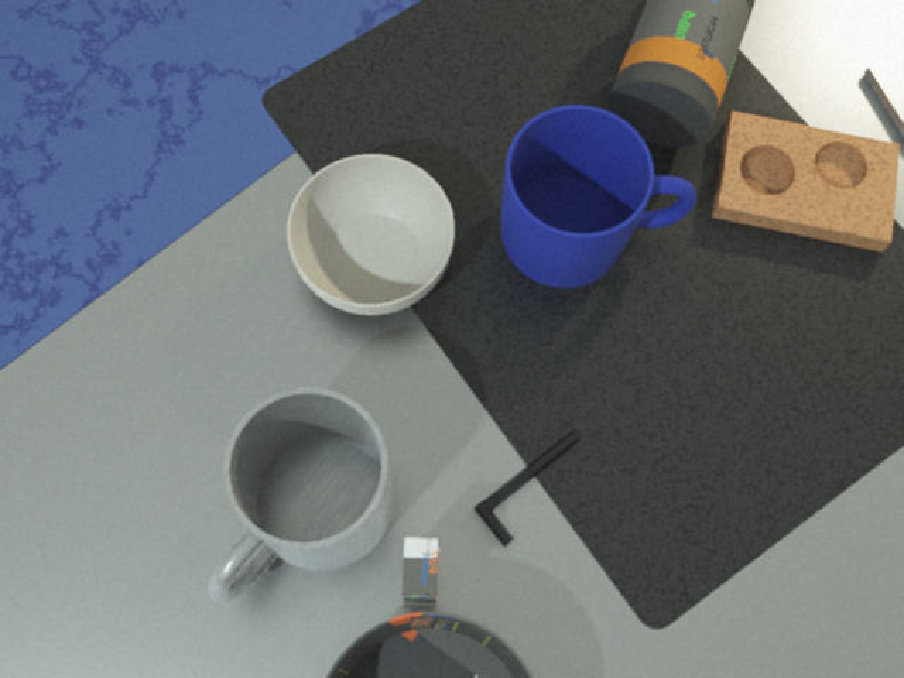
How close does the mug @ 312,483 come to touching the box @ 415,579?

17 millimeters

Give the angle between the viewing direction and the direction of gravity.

19°

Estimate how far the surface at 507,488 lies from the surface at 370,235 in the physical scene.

174 millimeters

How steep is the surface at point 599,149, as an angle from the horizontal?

89°

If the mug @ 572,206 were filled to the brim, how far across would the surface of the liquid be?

76 millimeters

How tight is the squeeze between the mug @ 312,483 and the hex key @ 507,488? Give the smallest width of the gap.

44 millimeters

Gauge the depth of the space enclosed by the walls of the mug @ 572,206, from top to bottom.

75 millimeters

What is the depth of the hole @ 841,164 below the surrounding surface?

8 millimeters

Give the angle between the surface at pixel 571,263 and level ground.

88°

